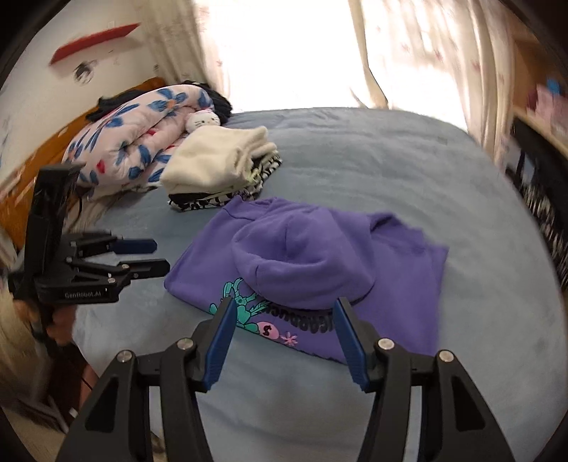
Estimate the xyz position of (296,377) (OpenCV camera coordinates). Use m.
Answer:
(0.016, 0.180, 0.256)

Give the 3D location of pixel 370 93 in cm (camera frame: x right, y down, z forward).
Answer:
(48.1, -85.0, 92.6)

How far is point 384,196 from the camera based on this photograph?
48.7cm

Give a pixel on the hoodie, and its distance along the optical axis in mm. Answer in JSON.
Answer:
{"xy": [220, 164], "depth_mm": 506}

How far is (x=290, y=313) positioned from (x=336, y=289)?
0.261 ft

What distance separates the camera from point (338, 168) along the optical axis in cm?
59.8

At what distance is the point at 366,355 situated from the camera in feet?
0.237

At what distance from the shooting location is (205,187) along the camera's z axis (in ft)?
1.746

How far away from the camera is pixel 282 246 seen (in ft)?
1.043

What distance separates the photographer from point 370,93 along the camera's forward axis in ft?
3.040

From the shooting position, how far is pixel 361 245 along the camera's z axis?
343 millimetres

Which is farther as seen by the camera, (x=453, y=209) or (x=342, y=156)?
(x=342, y=156)

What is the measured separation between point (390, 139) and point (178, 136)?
93.2 cm

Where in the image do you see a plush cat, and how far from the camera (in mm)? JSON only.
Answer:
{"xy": [202, 121], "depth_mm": 853}

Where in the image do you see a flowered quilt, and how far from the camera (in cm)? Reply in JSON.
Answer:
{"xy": [131, 142], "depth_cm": 61.5}

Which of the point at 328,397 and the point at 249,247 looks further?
the point at 249,247

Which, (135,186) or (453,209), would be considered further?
(135,186)

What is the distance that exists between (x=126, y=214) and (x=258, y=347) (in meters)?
0.750

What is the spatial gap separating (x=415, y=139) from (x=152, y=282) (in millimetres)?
992

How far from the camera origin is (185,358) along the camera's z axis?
69 mm
